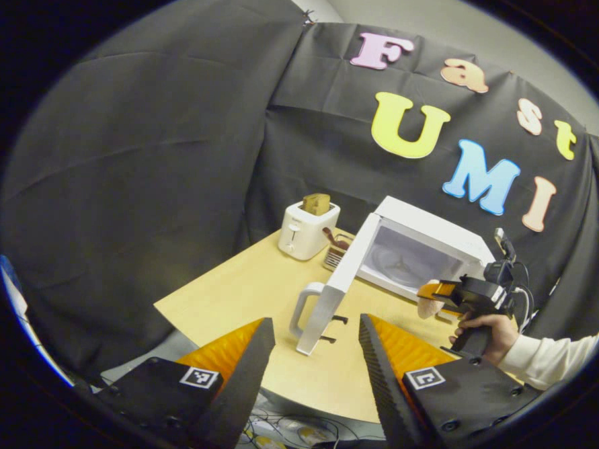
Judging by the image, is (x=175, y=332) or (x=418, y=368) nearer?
(x=418, y=368)

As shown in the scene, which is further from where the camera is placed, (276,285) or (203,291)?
(276,285)

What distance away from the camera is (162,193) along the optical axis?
0.664m

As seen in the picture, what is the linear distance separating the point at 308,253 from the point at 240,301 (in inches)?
11.87

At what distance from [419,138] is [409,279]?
702 mm

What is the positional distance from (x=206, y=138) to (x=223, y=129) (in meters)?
0.093

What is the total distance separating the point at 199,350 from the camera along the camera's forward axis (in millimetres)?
88

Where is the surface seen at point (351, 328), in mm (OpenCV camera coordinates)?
(130, 305, 483)

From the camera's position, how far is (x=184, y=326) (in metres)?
0.375

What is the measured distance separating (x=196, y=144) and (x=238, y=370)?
2.773ft

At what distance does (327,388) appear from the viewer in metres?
0.307

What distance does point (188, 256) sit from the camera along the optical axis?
875 millimetres

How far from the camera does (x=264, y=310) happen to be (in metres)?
0.484

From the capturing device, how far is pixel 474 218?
2.626 feet

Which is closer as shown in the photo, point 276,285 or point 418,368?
point 418,368

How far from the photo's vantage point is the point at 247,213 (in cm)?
117.5

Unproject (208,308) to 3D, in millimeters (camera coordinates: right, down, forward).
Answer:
(-222, 223, 445)

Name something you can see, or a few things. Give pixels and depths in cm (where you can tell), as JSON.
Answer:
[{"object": "microwave oven", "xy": [424, 242]}, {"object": "small rack", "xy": [336, 249], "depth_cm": 66.6}, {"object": "white toaster", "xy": [308, 228], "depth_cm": 66.1}]
